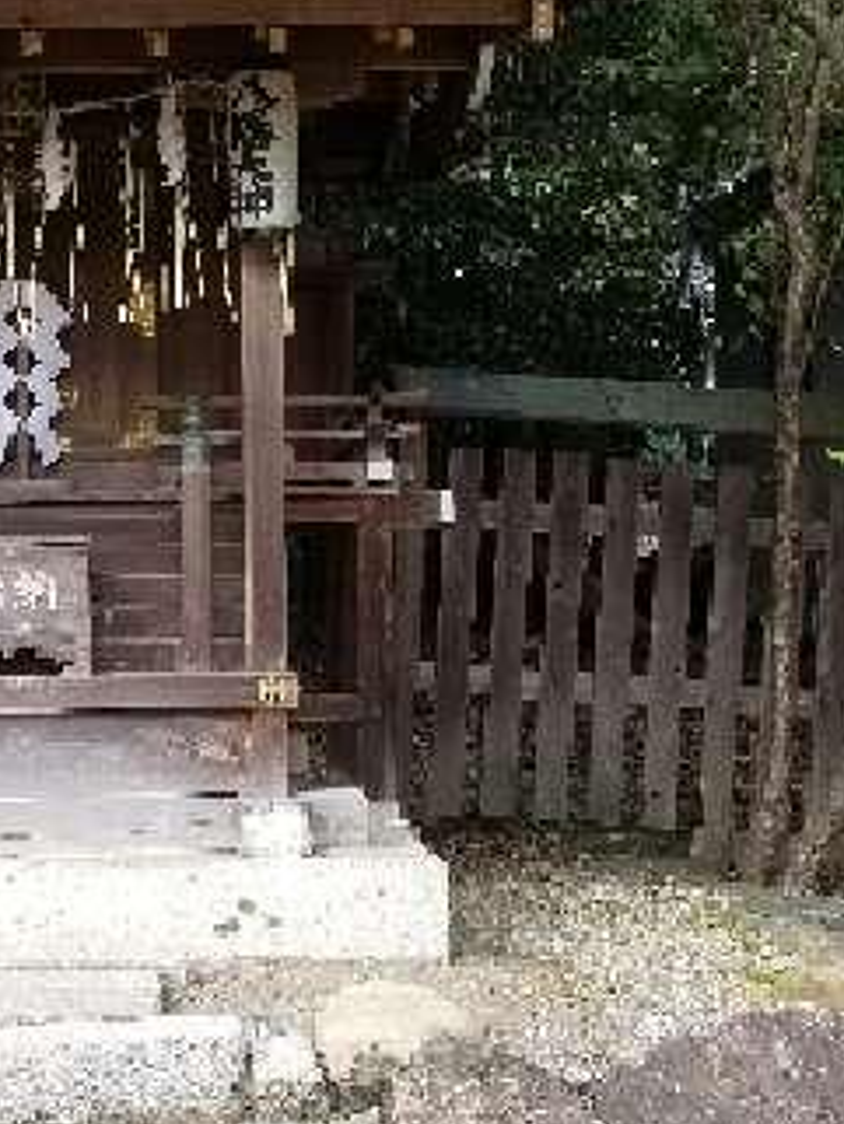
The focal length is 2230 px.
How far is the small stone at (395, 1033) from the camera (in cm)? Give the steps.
Opposite edges: (320, 1064), (461, 999)
True span ≈ 37.4 cm
Span in pixels = √((461 − 320)² + (1064 − 999)²) = 155 px
Distance from the camera = focal length × true span ÷ span in pixels = 2230 × 37.4 ÷ 155 = 538.1 cm
